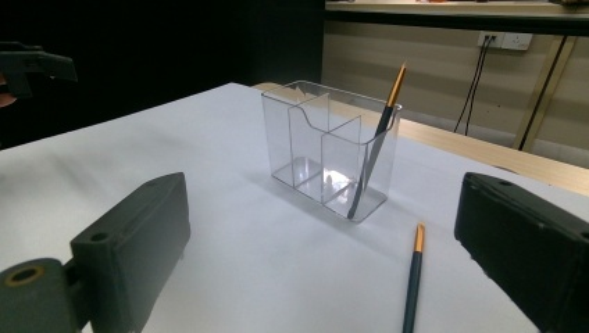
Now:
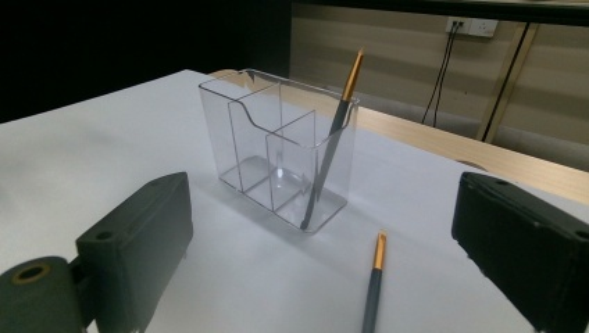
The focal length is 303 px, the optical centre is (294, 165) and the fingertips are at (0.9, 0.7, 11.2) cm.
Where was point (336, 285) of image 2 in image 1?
[381, 264]
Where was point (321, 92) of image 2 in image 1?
[369, 100]
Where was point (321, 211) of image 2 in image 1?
[365, 204]
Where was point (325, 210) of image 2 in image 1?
[368, 204]
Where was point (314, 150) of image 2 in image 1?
[365, 146]
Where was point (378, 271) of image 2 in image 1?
[419, 253]
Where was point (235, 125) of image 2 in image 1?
[293, 127]
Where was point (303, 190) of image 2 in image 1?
[352, 183]
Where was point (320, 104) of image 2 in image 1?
[366, 110]
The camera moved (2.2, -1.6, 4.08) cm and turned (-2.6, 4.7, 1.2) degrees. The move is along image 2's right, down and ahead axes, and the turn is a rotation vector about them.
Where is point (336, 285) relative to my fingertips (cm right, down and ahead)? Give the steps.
In image 1: (381, 264)
Lens distortion: small
Corrected for the turn = (381, 264) rotated by (2.6, -4.7, -1.2) degrees = (356, 246)
Parallax in y = 246 − 285 = -39 px
Pixels from centre = 246 − 165 = 81 px
Depth = (focal length × move down − pixels from centre × move ahead) ÷ parallax = (303 × (-1.6) − 81 × 4.08) ÷ (-39) = (-484.8 − 330.48) ÷ (-39) = -815.28 ÷ (-39) = 20.9 cm
Right of the camera = (x − centre x) × depth ÷ focal length = (336 − 294) × 20.9 ÷ 303 = 2.9 cm
Down from the camera = (y − centre y) × depth ÷ focal length = (285 − 165) × 20.9 ÷ 303 = 8.3 cm
From the fingertips = (right, down, depth) − fingertips = (2.9, 8.3, 20.9) − (0.9, 0.7, 11.2) = (2.0, 7.6, 9.7) cm
Would the fingertips close on that exact spot? no
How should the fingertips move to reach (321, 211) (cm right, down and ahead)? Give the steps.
In image 1: (365, 204)
Lens distortion: small
Corrected for the turn = (365, 204) rotated by (2.6, -4.7, -1.2) degrees = (340, 188)
Parallax in y = 188 − 211 = -23 px
Pixels from centre = 188 − 165 = 23 px
Depth = (focal length × move down − pixels from centre × move ahead) ÷ parallax = (303 × (-1.6) − 23 × 4.08) ÷ (-23) = (-484.8 − 93.84) ÷ (-23) = -578.64 ÷ (-23) = 25.2 cm
Right of the camera = (x − centre x) × depth ÷ focal length = (321 − 294) × 25.2 ÷ 303 = 2.2 cm
Down from the camera = (y − centre y) × depth ÷ focal length = (211 − 165) × 25.2 ÷ 303 = 3.8 cm
From the fingertips = (right, down, depth) − fingertips = (2.2, 3.8, 25.2) − (0.9, 0.7, 11.2) = (1.3, 3.1, 14.0) cm
Would the fingertips close on that exact spot? no
